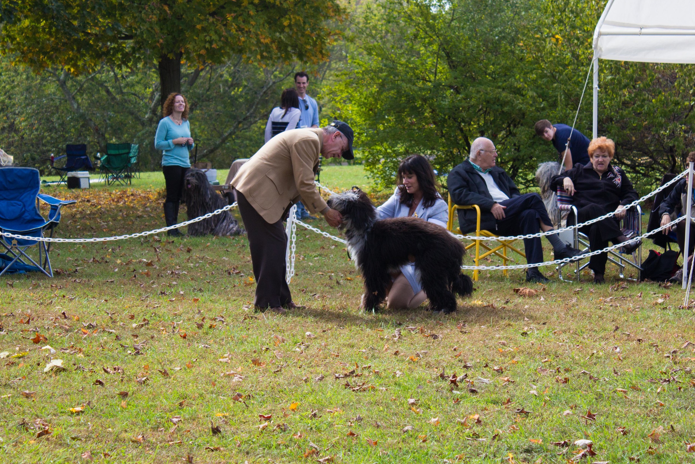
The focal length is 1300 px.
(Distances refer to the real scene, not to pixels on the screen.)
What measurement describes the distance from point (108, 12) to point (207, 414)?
16.9m

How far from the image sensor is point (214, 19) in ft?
79.6

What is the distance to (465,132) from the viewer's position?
2694cm

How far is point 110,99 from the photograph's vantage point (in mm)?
56411

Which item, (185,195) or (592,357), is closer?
(592,357)

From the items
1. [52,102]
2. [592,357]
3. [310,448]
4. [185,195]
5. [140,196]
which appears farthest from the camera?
[52,102]

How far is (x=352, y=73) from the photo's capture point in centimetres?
2745

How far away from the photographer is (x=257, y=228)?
10610mm

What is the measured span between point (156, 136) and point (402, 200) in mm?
7477

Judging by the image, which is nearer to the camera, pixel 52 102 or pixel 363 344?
pixel 363 344

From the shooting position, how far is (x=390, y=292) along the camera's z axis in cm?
1113

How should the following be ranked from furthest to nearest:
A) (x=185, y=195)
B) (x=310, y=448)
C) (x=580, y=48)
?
(x=580, y=48) → (x=185, y=195) → (x=310, y=448)

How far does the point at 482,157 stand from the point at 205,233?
21.8 ft

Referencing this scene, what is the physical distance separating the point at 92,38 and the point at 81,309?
1469cm

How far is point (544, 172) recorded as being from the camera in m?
15.9

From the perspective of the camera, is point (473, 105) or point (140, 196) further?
point (140, 196)

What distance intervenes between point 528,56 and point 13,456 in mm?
20608

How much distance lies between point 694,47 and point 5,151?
4735cm

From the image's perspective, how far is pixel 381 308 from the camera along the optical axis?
11.1 meters

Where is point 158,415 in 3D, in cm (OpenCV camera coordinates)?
(-98, 95, 673)

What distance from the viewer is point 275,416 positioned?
22.0 ft

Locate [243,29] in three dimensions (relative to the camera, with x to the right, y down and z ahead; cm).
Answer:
(-200, -387, 2483)

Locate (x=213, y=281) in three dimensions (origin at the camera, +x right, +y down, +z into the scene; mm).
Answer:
(-1429, 526, 13805)
